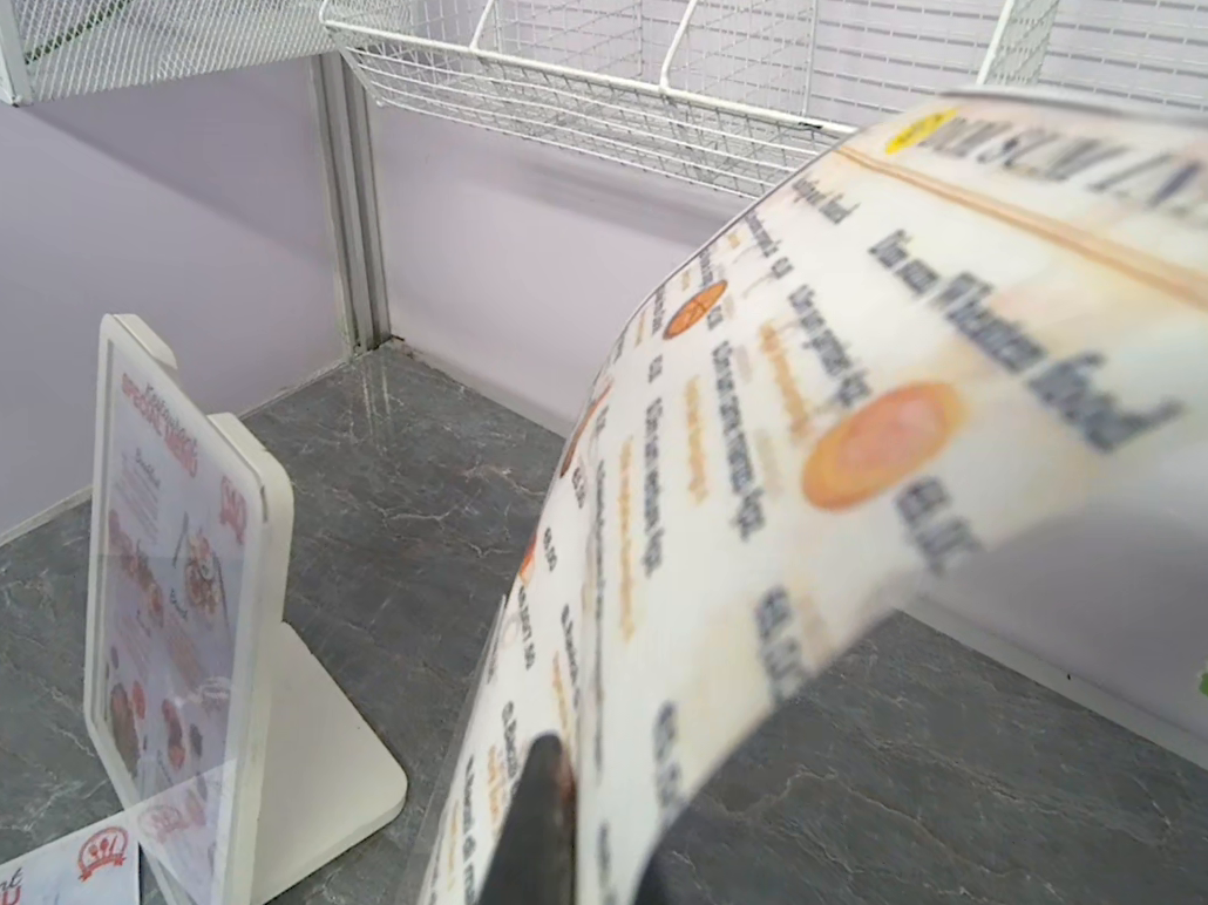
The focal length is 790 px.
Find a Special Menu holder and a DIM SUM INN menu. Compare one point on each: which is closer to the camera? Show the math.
Special Menu holder: at (250, 769), depth ~ 28.8 cm
DIM SUM INN menu: at (1024, 285), depth ~ 6.8 cm
Comparison: 6.8 < 28.8
Closer: DIM SUM INN menu
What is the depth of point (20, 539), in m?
0.539
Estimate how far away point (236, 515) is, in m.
0.266
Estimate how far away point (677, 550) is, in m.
0.083
